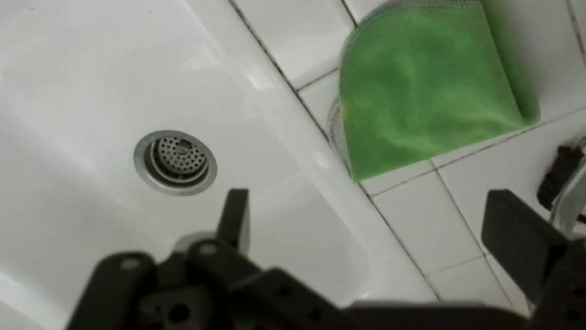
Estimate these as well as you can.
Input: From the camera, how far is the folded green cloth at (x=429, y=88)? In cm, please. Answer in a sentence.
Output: The estimated depth of the folded green cloth at (x=429, y=88) from the camera is 27.0 centimetres.
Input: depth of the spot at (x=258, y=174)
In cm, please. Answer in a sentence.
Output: The camera is separated from the spot at (x=258, y=174) by 58.6 centimetres.
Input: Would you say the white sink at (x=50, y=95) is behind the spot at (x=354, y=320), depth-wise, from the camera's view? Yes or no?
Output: yes
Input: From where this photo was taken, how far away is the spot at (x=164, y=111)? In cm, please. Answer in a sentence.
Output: The spot at (x=164, y=111) sits 53.4 centimetres from the camera.
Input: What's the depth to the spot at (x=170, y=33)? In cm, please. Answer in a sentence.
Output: The distance from the camera to the spot at (x=170, y=33) is 46.9 centimetres.
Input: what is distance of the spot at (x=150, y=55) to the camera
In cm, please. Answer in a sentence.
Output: The spot at (x=150, y=55) appears at a camera distance of 48.7 centimetres.
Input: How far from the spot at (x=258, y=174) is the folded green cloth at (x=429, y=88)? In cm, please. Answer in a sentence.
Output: From the folded green cloth at (x=429, y=88) to the spot at (x=258, y=174) it is 34.7 centimetres.
